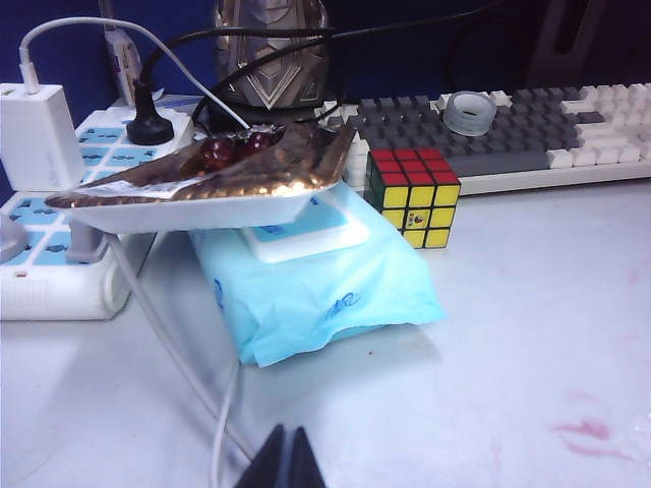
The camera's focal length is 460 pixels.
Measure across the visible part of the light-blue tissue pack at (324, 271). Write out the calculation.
Physical size ≈ 11.5 cm
Edges: (218, 306), (408, 245)
Size in the image = √((408 - 218)² + (306 - 245)²) = 200 px
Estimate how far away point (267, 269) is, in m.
0.256
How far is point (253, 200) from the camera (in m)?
0.208
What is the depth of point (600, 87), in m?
0.473
